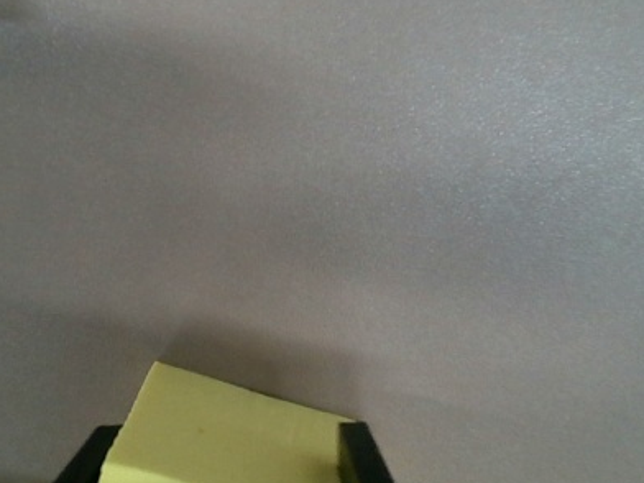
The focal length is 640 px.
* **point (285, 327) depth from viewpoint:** 17.9cm
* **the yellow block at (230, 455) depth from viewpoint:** 14.3cm
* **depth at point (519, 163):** 17.3cm
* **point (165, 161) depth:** 16.7cm
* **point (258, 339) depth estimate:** 17.9cm
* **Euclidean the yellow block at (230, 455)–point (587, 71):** 13.1cm
